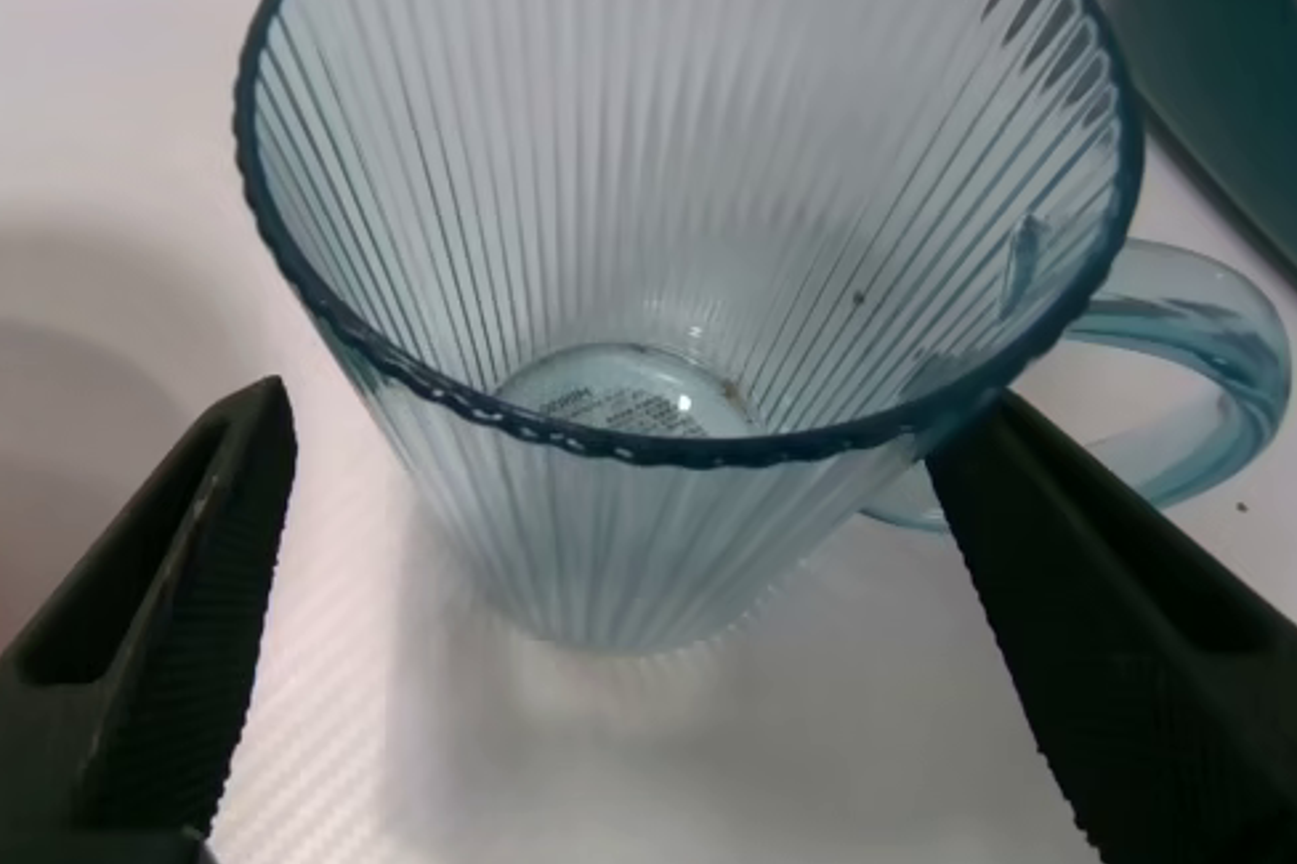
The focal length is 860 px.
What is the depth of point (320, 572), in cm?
17.9
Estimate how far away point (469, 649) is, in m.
0.171
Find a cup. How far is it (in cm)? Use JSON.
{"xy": [729, 346], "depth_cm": 17.0}
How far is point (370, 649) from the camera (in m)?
0.172
